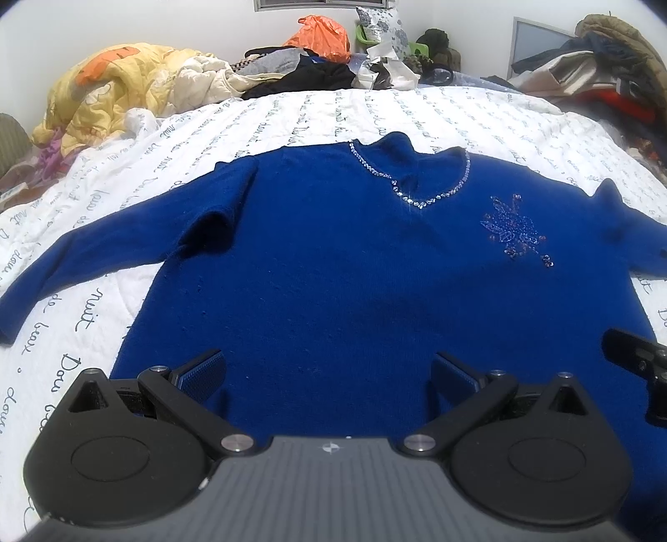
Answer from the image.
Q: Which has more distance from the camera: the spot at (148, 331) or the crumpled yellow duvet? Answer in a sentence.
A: The crumpled yellow duvet is more distant.
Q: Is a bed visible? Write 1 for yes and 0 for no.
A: 1
